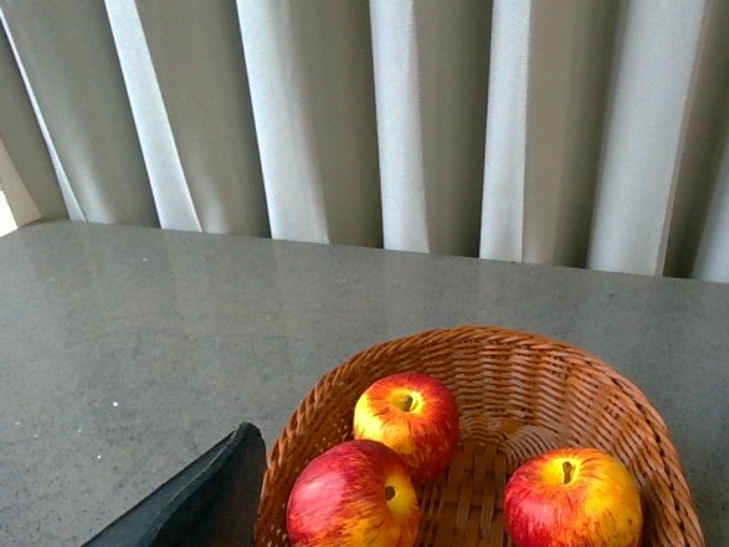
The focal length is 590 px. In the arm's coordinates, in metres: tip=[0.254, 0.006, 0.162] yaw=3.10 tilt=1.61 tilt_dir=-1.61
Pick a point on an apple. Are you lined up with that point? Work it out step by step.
Apple: pixel (353, 500)
Going straight down, the gripper lands: below the image
Gap right in the image: about -0.050 m
Gap up in the image: about 0.135 m
Image right, in the arm's axes = (cos(yaw), sin(yaw)) = (cos(3.10), sin(3.10)) = (-0.999, 0.042)
Image up, in the arm's axes = (-sin(yaw), cos(yaw)) = (-0.042, -0.999)
Move = gap right * image right + gap up * image up = -0.050 * (-0.999, 0.042) + 0.135 * (-0.042, -0.999) = (0.044, -0.137) m
Target = tip + move = (0.254, 0.006) + (0.044, -0.137) = (0.298, -0.131) m
Length of the move = sqrt(0.044^2 + (-0.137)^2) = 0.144 m
Lined up (within 0.02 m)? 0.144 >= 0.02, so no
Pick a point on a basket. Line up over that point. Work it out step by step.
Basket: pixel (534, 394)
Going straight down, the gripper lands: below the image
Gap right in the image: about 0.065 m
Gap up in the image: about 0.285 m
Image right, in the arm's axes = (cos(yaw), sin(yaw)) = (cos(3.10), sin(3.10)) = (-0.999, 0.042)
Image up, in the arm's axes = (-sin(yaw), cos(yaw)) = (-0.042, -0.999)
Move = gap right * image right + gap up * image up = 0.065 * (-0.999, 0.042) + 0.285 * (-0.042, -0.999) = (-0.077, -0.282) m
Target = tip + move = (0.254, 0.006) + (-0.077, -0.282) = (0.177, -0.276) m
Length of the move = sqrt((-0.077)^2 + (-0.282)^2) = 0.292 m
Lined up before the move (within 0.02 m)? 0.292 >= 0.02, so no
